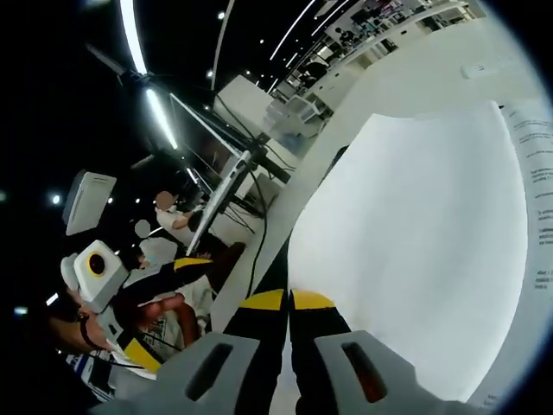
I'd like the distance from the camera to point (x=232, y=154). [centimetres] Just the number.
Answer:
39.2
If you stretched a string from point (x=431, y=162) straight to point (x=232, y=154), how long would it be? [centimetres] Just the number.
Answer:
37.9
Which is farther out, point (x=295, y=115) or point (x=386, y=97)?
Answer:
point (x=295, y=115)
distance camera point (x=378, y=265)
[centimetres] Just the number.
Answer:
13.2
closest to cam between point (x=299, y=101) and point (x=431, y=162)?
Answer:
point (x=431, y=162)
If I'm looking through this camera, how far away is point (x=356, y=67)? [centimetres] Just the number.
Answer:
172.7
